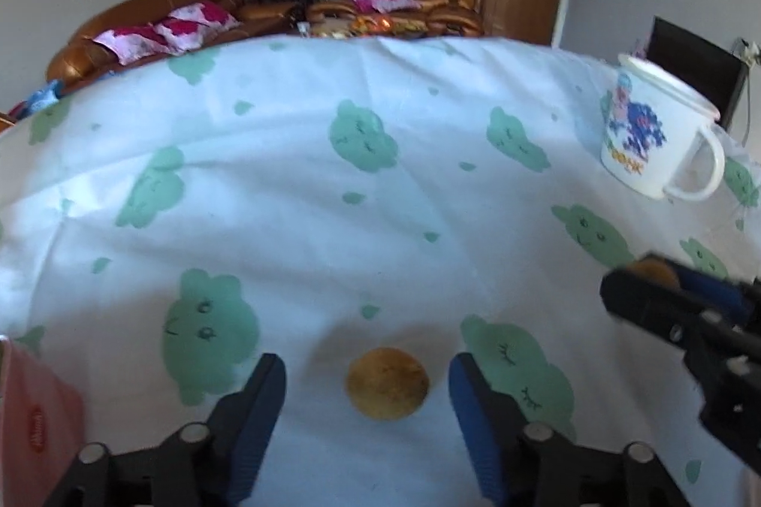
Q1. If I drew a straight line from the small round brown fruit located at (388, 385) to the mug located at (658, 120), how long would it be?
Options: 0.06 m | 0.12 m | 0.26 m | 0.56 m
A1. 0.26 m

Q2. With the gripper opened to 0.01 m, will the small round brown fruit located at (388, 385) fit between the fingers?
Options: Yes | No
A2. No

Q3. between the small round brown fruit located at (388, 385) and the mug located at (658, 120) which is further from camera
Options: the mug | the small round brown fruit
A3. the mug

